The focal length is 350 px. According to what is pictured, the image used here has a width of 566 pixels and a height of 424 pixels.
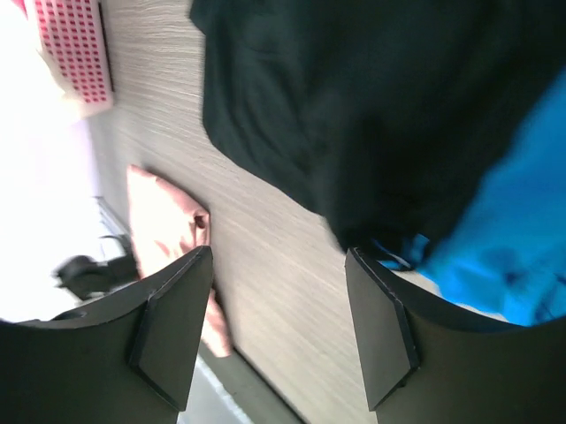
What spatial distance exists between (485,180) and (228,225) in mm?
310

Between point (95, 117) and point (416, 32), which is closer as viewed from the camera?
point (416, 32)

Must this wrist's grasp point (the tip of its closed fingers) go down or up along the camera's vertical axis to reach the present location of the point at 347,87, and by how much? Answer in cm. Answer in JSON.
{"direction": "up", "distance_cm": 7.4}

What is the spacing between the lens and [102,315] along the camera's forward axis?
0.070 m

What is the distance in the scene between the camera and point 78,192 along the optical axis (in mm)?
906

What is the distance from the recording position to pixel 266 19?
0.212 metres

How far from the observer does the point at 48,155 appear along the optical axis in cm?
83.0

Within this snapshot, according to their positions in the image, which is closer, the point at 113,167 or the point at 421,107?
the point at 421,107

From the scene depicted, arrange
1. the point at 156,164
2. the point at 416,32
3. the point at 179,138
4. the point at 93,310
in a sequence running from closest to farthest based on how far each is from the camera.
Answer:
1. the point at 93,310
2. the point at 416,32
3. the point at 179,138
4. the point at 156,164

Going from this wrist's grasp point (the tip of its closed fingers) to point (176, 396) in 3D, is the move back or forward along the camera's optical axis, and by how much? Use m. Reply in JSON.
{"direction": "back", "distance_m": 0.049}

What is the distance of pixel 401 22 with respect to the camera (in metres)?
0.141

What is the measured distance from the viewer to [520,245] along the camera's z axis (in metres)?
0.141

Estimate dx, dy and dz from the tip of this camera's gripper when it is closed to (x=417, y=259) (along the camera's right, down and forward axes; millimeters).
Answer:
(72, 7, 31)

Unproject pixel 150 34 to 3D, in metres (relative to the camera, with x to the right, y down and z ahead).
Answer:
(-0.170, -0.225, 0.436)

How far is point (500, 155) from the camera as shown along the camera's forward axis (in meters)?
0.146

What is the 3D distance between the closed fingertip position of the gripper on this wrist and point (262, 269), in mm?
243

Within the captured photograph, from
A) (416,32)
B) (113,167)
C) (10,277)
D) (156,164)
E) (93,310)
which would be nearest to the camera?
(93,310)

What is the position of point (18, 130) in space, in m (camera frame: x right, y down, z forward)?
(-0.601, -0.184, 0.773)

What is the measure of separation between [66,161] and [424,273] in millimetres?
935

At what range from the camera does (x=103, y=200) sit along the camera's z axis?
2.878 feet

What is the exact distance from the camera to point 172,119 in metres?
0.454

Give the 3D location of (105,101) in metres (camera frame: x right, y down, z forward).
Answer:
(-0.309, -0.191, 0.594)

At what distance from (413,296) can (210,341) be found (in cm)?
47.3

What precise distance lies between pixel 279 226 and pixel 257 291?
107 millimetres

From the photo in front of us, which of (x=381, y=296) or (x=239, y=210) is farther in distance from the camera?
(x=239, y=210)

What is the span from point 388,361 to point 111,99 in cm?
65.5

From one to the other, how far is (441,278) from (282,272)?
0.697 ft
